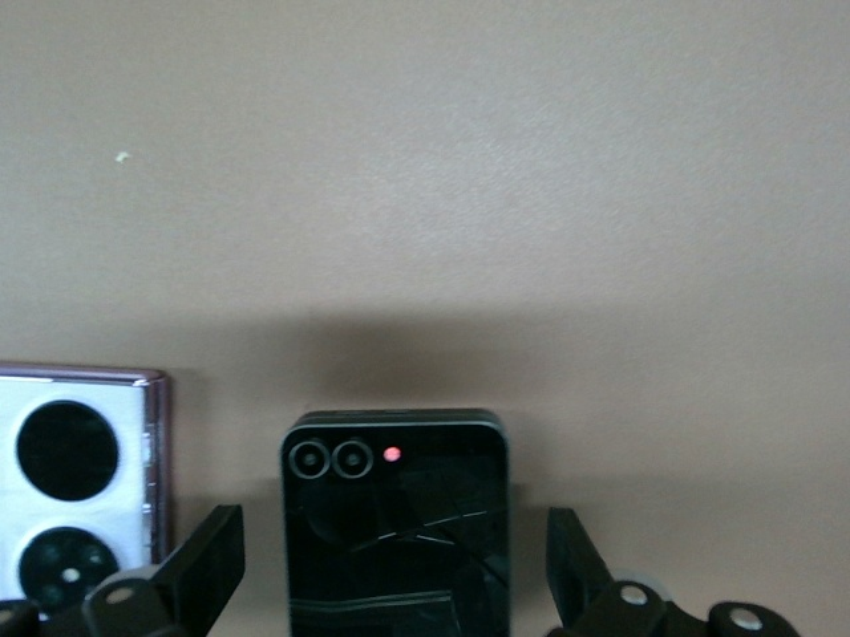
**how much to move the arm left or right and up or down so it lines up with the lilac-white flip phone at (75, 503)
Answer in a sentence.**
Move 10.0 centimeters left and 0.7 centimeters up.

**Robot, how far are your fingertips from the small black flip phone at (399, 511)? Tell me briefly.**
About 0.5 centimeters.

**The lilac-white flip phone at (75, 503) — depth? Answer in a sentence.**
It's 15.9 centimeters away.

